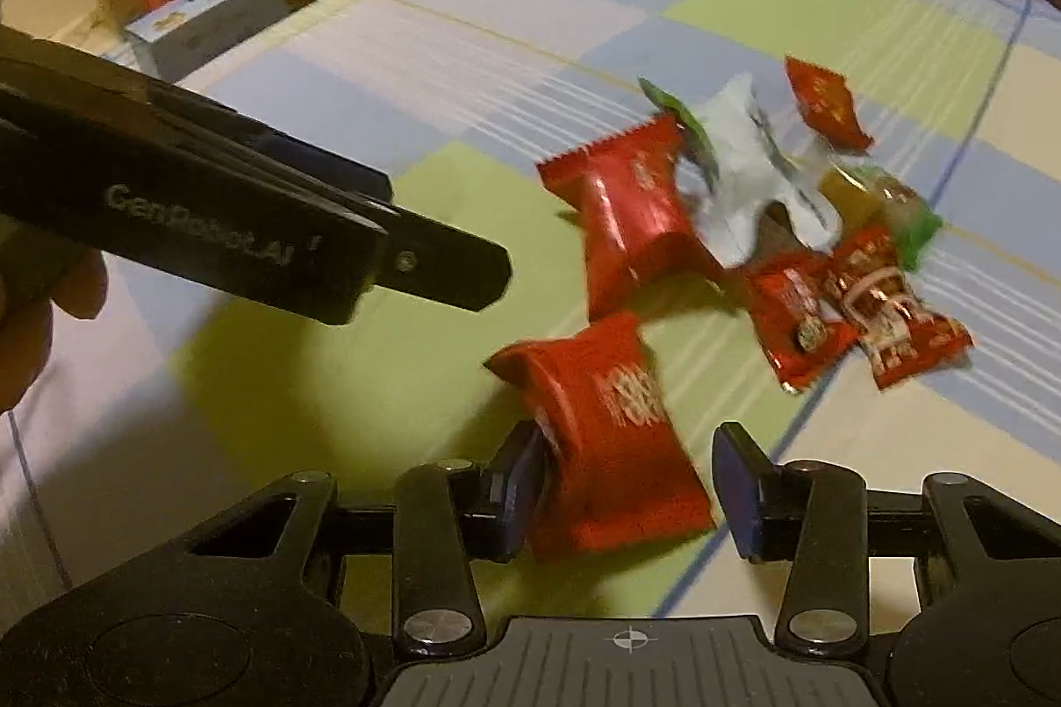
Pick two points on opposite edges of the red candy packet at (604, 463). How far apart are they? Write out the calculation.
Physical size ~ 5.0 cm
Edge pixels: (573, 336), (625, 544)
Size in pixels = sqrt((625 - 573)**2 + (544 - 336)**2) = 214 px
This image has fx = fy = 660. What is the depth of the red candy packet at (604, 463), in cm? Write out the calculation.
Depth = focal length * physical size / size in pixels = 660 * 5.0 / 214 = 15.4 cm
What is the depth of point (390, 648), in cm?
5.5
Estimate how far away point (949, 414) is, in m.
0.172
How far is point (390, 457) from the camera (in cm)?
16.4
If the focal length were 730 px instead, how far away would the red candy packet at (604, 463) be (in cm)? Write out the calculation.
Depth = focal length * physical size / size in pixels = 730 * 5.0 / 214 = 17.1 cm
